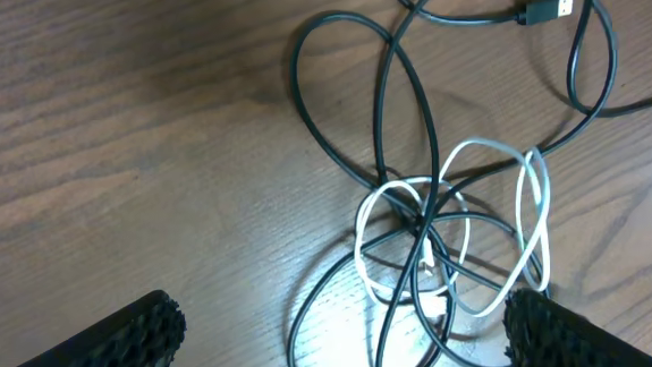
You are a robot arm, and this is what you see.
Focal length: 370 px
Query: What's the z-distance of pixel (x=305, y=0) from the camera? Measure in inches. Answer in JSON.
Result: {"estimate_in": 9.1}
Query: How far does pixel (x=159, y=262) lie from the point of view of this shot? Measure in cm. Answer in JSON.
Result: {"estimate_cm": 22.7}
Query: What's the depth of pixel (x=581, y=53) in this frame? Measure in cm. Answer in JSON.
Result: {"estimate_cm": 25.7}
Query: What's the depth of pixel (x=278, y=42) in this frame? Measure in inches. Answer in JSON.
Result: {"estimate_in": 9.1}
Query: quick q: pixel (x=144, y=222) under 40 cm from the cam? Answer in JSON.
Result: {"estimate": true}
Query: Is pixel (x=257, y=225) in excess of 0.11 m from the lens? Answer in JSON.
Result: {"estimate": true}
